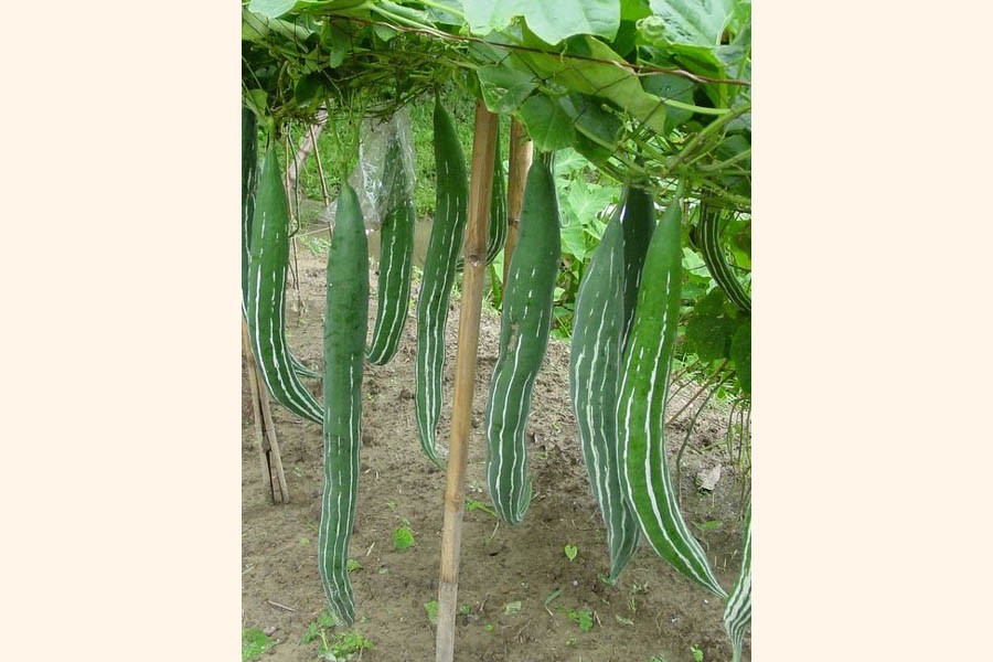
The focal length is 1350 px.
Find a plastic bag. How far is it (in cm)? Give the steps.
Pixel: (376, 164)
Edges: (366, 232), (401, 108)
Span in the image = √((401 - 366)² + (232 - 108)²) = 129 px
Physical span ≈ 20.3 cm
Depth = focal length · physical span / span in the image = 1350 · 20.3 / 129 = 212.4 cm
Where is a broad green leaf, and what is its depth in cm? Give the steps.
Pixel: (597, 77)
Edges: (524, 40), (664, 111)
Span in the image = √((664 - 524)² + (111 - 40)²) = 157 px
Physical span ≈ 18.3 cm
Depth = focal length · physical span / span in the image = 1350 · 18.3 / 157 = 157.4 cm
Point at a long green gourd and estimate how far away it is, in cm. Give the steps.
Pixel: (344, 397)
Edges: (338, 619), (348, 185)
Span in the image = √((348 - 338)² + (619 - 185)²) = 434 px
Physical span ≈ 61.7 cm
Depth = focal length · physical span / span in the image = 1350 · 61.7 / 434 = 191.9 cm
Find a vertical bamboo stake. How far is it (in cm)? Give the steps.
Pixel: (264, 424)
Edges: (242, 316), (281, 501)
Span in the image = √((281 - 242)² + (501 - 316)²) = 189 px
Physical span ≈ 39.1 cm
Depth = focal length · physical span / span in the image = 1350 · 39.1 / 189 = 279.3 cm
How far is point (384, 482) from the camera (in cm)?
300.6
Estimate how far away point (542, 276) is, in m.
1.783
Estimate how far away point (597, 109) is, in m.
1.660
